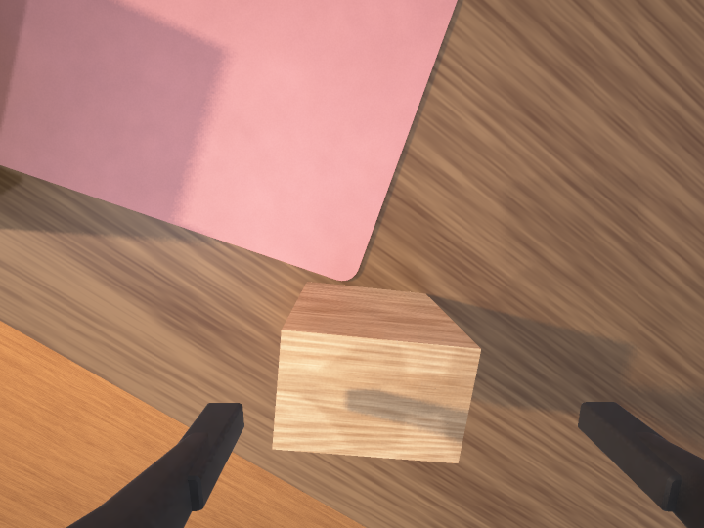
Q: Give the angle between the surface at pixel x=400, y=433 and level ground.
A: 0°
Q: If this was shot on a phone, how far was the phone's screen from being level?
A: 10°
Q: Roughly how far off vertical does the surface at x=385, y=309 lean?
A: 0°
